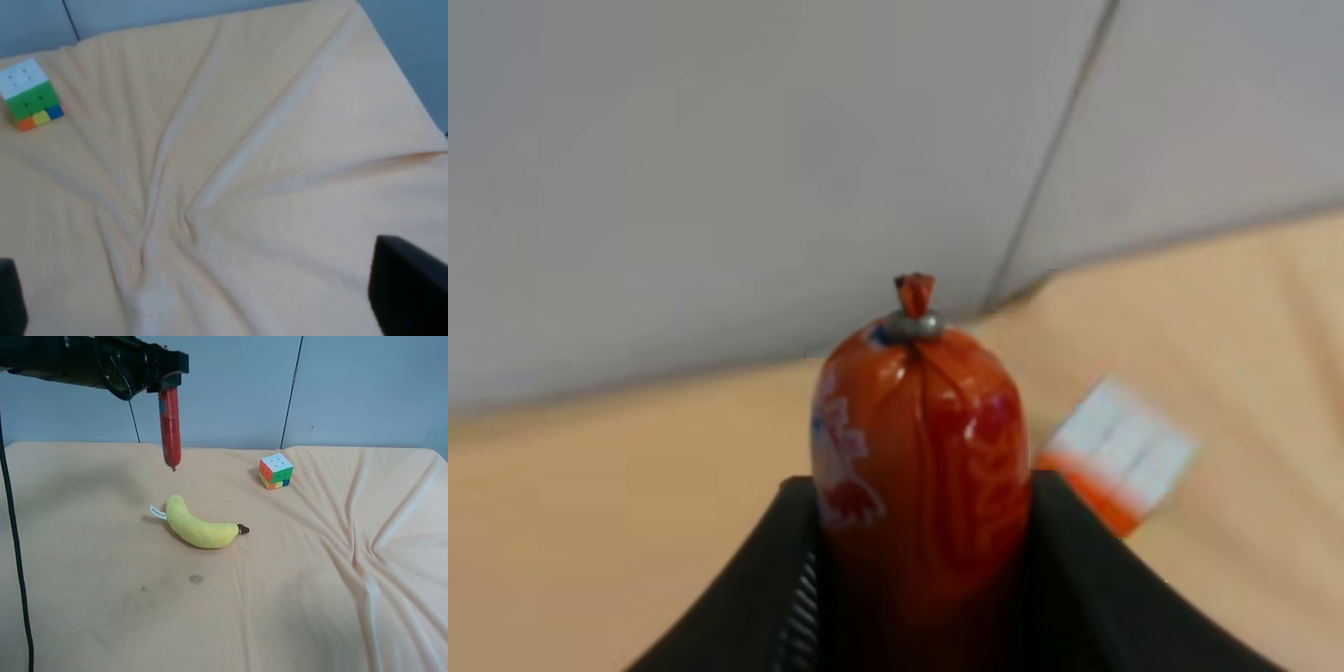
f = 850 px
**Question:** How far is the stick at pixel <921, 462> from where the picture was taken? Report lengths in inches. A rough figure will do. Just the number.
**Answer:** 4

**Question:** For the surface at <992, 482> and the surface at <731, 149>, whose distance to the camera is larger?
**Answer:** surface at <731, 149>

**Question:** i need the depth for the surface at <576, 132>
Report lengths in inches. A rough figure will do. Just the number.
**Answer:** 13

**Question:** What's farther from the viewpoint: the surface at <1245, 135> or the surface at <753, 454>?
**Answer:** surface at <1245, 135>

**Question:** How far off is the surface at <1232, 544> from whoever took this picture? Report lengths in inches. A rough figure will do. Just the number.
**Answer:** 18

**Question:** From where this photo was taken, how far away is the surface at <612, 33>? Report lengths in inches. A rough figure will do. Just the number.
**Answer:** 12

